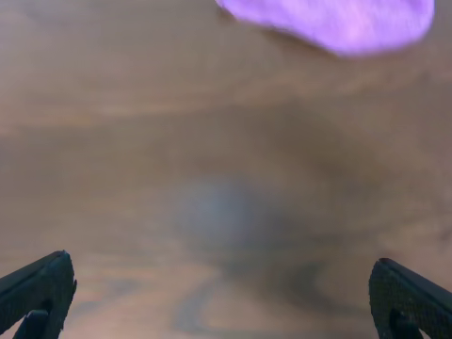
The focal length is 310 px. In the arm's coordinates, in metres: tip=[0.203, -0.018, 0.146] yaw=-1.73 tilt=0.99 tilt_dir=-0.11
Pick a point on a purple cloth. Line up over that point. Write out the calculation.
Purple cloth: at (357, 27)
Going straight down, the gripper lands at: (236, 326)
Error right in the image: about 0.156 m
Error up in the image: about 0.326 m
Image right, in the arm's axes = (cos(yaw), sin(yaw)) = (cos(-1.73), sin(-1.73)) = (-0.159, -0.987)
Image up, in the arm's axes = (-sin(yaw), cos(yaw)) = (0.987, -0.159)
Move = error right * image right + error up * image up = 0.156 * (-0.159, -0.987) + 0.326 * (0.987, -0.159) = (0.297, -0.206) m
New position = tip + move = (0.203, -0.018) + (0.297, -0.206) = (0.500, -0.224) m
Distance to move = sqrt(0.297^2 + (-0.206)^2) = 0.361 m
Lined up already (within 0.02 m)? 0.361 >= 0.02, so no
